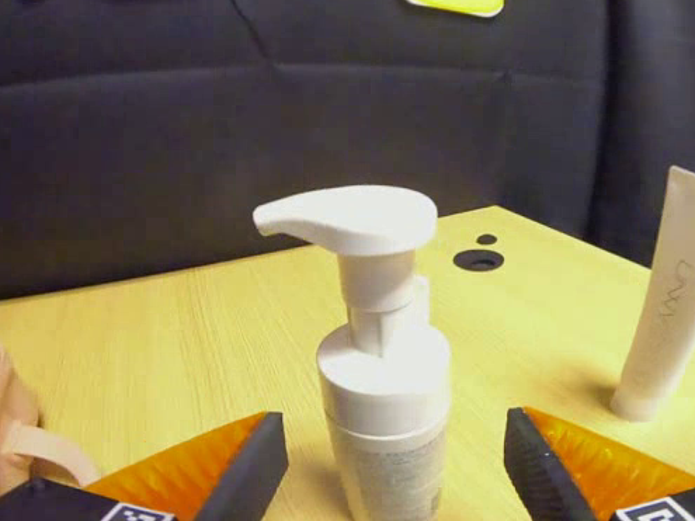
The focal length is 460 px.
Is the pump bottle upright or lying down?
Upright
I want to know how far the white pump bottle at [379, 375] is from the camera. Roughly is fine.
13cm.
Camera-to-white tube at [677, 298] range? Roughly is fine.
19cm.
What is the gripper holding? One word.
Nothing
Of the spot at pixel [271, 273] and the spot at pixel [514, 323], which is a longer way from the camera?
The spot at pixel [271, 273].
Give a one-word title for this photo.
Toiletries
